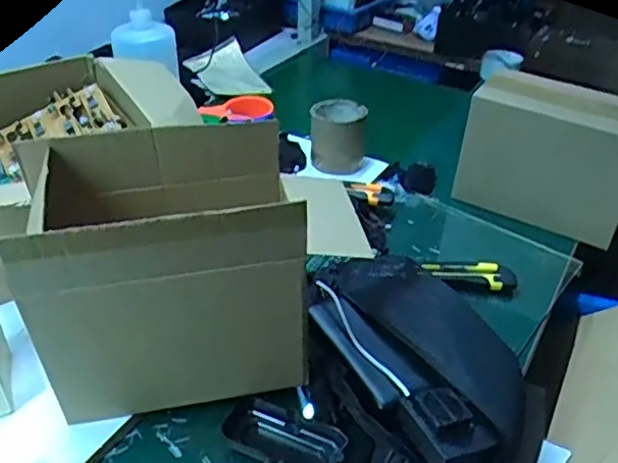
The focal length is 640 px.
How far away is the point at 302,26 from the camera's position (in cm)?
145.9

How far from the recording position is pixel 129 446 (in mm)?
583

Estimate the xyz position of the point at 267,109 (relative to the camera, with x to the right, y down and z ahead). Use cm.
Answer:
(-6.5, -19.1, 99.9)

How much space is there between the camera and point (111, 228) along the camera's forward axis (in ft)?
1.477

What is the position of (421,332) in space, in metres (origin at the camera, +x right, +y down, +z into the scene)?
(0.113, 0.102, 0.640)

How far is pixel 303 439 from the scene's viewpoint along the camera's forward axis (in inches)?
22.72

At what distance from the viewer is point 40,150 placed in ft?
1.757

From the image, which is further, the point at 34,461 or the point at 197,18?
the point at 197,18

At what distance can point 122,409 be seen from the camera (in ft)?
1.918

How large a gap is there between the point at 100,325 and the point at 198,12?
898 mm

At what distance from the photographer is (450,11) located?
141.7cm

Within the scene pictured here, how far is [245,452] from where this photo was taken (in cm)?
55.7

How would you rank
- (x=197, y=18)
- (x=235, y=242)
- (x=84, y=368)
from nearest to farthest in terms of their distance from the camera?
1. (x=235, y=242)
2. (x=84, y=368)
3. (x=197, y=18)

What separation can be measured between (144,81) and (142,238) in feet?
1.207

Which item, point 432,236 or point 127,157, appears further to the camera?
point 432,236

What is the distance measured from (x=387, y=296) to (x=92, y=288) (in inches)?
12.32

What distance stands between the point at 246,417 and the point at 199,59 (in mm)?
874

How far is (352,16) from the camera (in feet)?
5.022

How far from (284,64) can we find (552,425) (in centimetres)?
90.1

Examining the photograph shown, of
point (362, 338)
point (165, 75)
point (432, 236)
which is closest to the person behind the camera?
point (362, 338)

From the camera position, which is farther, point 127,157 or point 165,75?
point 165,75

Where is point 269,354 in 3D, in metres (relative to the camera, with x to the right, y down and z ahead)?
(-0.035, 0.109, 0.563)

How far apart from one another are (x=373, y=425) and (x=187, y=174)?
0.919ft
